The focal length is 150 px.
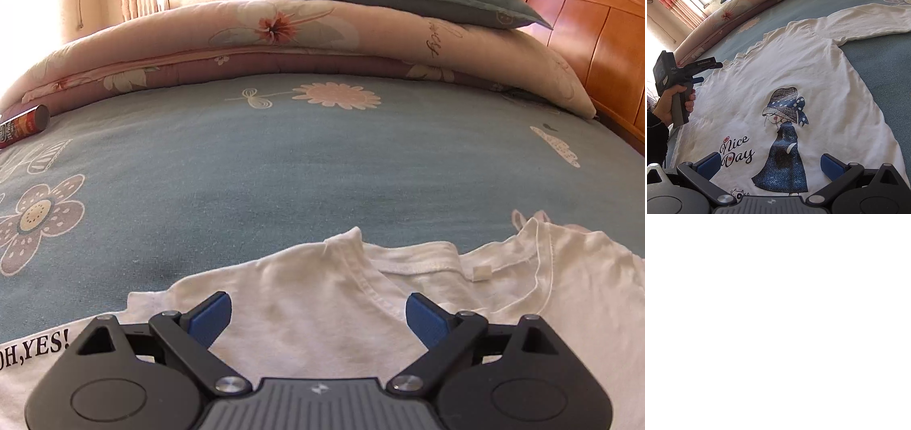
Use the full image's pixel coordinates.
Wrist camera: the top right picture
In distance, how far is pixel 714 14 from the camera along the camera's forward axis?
81.3cm

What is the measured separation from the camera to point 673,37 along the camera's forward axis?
81.07 inches

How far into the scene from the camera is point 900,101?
136 millimetres

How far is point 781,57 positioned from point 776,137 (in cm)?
18.5

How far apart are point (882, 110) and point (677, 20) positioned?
10.289 ft

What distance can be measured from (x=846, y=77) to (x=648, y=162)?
1.382ft

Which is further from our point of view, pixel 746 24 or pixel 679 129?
pixel 746 24

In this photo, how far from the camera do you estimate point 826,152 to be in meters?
0.152

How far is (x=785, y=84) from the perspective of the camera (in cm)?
25.1

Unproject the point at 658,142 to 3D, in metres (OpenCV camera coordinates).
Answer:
(-0.279, 0.077, 0.271)

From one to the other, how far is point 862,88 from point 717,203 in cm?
18.4

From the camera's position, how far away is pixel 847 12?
0.280m

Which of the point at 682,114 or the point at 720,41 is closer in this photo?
the point at 682,114

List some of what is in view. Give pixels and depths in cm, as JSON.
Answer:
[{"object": "white long-sleeved shirt", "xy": [797, 74], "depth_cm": 25.0}, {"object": "blue bed sheet", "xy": [891, 63], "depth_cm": 16.4}, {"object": "blue dress", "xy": [787, 142], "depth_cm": 18.6}]

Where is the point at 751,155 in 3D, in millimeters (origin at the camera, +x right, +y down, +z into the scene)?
(-37, 67, 202)

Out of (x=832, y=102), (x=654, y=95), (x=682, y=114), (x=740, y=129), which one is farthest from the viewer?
(x=654, y=95)

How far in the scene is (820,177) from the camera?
13.9 centimetres

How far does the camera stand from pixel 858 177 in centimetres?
7.4
